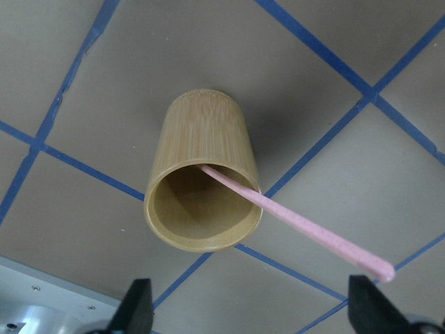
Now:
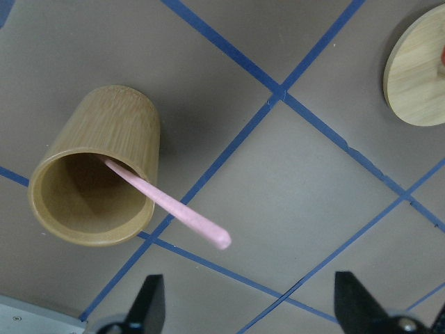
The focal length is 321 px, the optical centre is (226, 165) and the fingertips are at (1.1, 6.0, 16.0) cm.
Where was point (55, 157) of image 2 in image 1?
[174, 168]
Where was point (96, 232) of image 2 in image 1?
[199, 238]
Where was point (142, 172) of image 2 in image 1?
[256, 183]
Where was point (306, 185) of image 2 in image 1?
[388, 190]
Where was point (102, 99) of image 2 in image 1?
[199, 105]
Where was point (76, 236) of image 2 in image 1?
[181, 241]
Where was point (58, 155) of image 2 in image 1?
[177, 166]
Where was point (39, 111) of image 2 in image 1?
[129, 116]
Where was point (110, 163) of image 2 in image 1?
[210, 170]
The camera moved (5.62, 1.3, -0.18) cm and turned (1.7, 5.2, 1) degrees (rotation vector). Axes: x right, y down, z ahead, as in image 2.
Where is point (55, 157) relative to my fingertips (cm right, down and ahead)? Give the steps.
Same point in image 1: (174, 168)
Lens distortion: small
Without the rotation = (174, 168) rotated by (-1.7, -5.2, -1) degrees = (144, 179)
Shift in x = 144 - 55 = 89 px
Pixels from centre = 144 - 226 = -82 px
Depth = (focal length × move right - pixels from centre × move ahead) / shift = (321 × 5.62 - (-82) × (-0.18)) / 89 = (1804.02 - 14.76) / 89 = 1789.26 / 89 = 20.1 cm
Right of the camera = (x - centre x) × depth / focal length = (55 - 226) × 20.1 / 321 = -10.7 cm
Down from the camera = (y - centre y) × depth / focal length = (157 - 165) × 20.1 / 321 = -0.5 cm
Offset = (right, down, depth) - fingertips = (-10.7, -0.5, 20.1) - (1.1, 6.0, 16.0) = (-11.8, -6.5, 4.1) cm
If I closed now, would that point be between the fingertips? no
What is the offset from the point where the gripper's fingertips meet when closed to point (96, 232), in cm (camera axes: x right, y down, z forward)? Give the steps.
Same point in image 1: (199, 238)
Lens distortion: small
Without the rotation = (199, 238) rotated by (-1.7, -5.2, -1) degrees = (170, 250)
Shift in x = 170 - 96 = 74 px
Pixels from centre = 170 - 226 = -56 px
Depth = (focal length × move right - pixels from centre × move ahead) / shift = (321 × 5.62 - (-56) × (-0.18)) / 74 = (1804.02 - 10.08) / 74 = 1793.94 / 74 = 24.2 cm
Right of the camera = (x - centre x) × depth / focal length = (96 - 226) × 24.2 / 321 = -9.8 cm
Down from the camera = (y - centre y) × depth / focal length = (232 - 165) × 24.2 / 321 = 5.1 cm
Offset = (right, down, depth) - fingertips = (-9.8, 5.1, 24.2) - (1.1, 6.0, 16.0) = (-10.9, -0.9, 8.2) cm
If I closed now, would that point be between the fingertips? no
